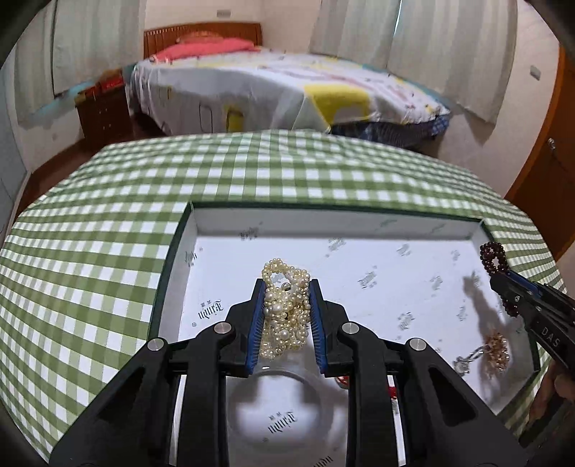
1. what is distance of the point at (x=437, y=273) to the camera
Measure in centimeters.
17.9 cm
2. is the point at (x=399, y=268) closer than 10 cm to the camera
Nope
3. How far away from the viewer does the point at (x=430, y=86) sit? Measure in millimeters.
1012 mm
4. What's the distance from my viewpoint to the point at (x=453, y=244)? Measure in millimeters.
208 mm
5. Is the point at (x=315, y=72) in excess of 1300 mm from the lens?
Nope
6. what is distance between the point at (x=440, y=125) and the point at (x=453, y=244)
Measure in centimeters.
129.4 cm
